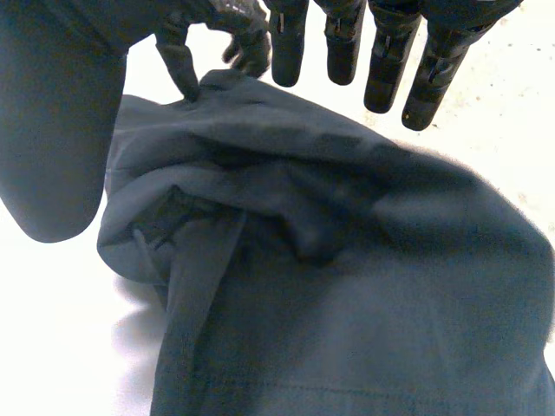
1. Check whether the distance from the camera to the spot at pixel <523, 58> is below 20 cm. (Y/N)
N.
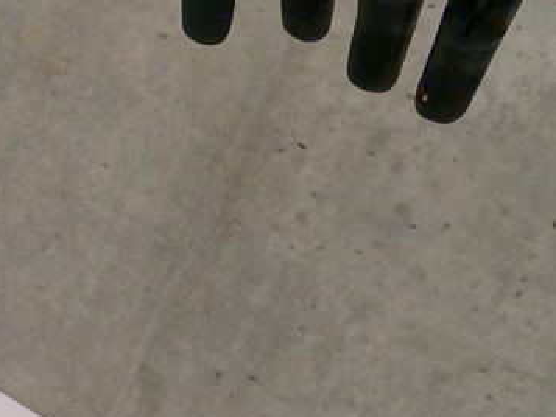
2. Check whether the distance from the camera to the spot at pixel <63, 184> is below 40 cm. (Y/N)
N.
